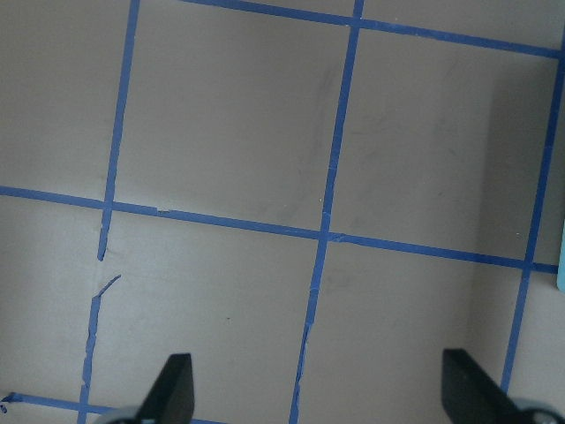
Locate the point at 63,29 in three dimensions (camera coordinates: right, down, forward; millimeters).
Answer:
(-250, -200, 451)

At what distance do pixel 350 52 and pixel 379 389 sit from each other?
0.39 metres

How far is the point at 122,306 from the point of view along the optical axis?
0.47m

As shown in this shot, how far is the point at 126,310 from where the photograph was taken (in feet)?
1.55

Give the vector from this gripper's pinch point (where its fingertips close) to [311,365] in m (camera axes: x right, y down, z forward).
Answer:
(0.016, 0.123, 0.318)

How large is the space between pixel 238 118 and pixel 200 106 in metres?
0.04

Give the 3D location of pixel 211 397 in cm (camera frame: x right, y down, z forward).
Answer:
(-9.0, 22.1, 47.9)

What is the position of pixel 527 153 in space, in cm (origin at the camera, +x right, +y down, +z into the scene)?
(27.2, -6.4, 46.2)

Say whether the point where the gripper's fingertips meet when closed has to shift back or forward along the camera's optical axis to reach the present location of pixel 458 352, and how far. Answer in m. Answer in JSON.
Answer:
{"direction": "back", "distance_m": 0.020}

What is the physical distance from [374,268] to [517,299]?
171 mm

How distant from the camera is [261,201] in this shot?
464 millimetres

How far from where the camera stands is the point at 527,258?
18.51 inches

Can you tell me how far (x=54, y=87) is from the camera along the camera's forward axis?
0.46 meters

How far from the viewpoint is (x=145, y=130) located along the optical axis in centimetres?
45.9

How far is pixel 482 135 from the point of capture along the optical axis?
461 millimetres

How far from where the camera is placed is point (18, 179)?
18.19 inches

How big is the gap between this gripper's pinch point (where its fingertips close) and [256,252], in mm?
312

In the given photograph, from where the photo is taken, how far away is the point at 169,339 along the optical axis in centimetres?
47.5

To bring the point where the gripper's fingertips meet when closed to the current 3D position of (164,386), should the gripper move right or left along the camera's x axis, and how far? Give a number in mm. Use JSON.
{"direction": "left", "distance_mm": 47}

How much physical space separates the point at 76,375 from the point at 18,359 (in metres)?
0.07

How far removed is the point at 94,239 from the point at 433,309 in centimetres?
40.0

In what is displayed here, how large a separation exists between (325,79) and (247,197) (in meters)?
0.16
